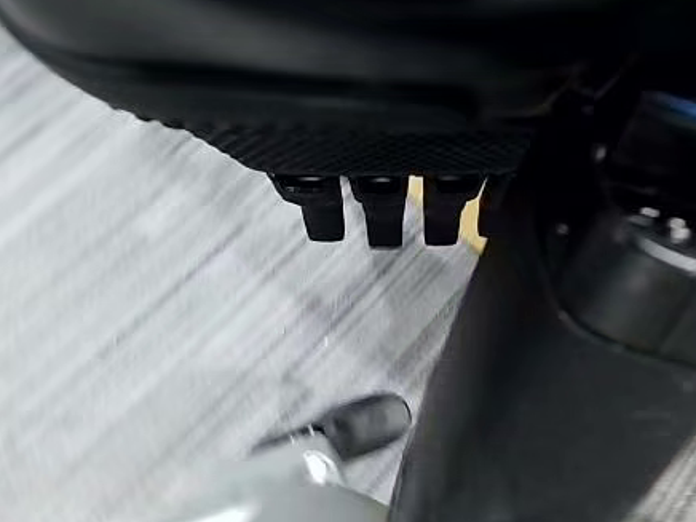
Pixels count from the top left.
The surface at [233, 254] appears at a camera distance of 67.4 centimetres.
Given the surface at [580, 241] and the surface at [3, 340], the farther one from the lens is the surface at [3, 340].
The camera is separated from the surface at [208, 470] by 58.6 centimetres.
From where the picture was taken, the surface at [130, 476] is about 60.7 centimetres away.
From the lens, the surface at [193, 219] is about 69.5 centimetres away.
